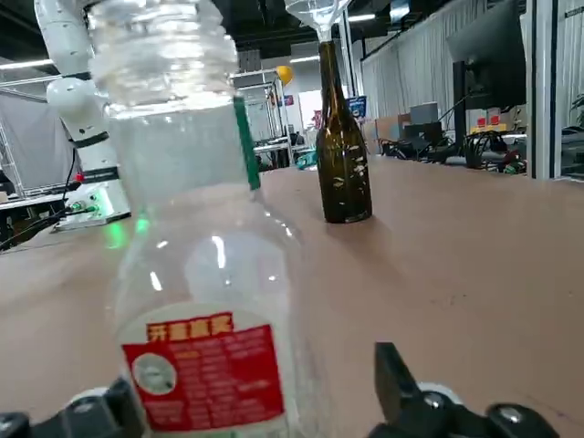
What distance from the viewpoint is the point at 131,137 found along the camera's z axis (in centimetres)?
8.3

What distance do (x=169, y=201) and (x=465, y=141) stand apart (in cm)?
106.6

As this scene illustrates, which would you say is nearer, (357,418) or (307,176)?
(357,418)

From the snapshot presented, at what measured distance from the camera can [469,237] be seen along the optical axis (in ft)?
1.452

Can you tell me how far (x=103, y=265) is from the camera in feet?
1.906

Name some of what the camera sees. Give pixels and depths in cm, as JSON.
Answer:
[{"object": "red-printed label", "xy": [204, 373], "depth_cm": 8.5}]

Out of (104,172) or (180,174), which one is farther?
(104,172)

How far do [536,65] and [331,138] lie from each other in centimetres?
37.9

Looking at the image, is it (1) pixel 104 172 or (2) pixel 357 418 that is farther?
(1) pixel 104 172

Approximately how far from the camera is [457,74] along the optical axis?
1.331 meters

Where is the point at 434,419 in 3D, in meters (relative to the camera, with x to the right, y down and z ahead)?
(0.035, 0.049, 0.087)

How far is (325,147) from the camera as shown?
593 millimetres

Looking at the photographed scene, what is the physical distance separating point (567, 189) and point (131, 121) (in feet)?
2.257

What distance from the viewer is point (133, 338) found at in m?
0.085

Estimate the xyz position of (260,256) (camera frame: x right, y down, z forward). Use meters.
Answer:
(-0.008, 0.009, 0.090)

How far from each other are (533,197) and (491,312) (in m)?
0.384

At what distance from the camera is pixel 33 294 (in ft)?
1.638

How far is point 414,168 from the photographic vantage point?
3.518 ft
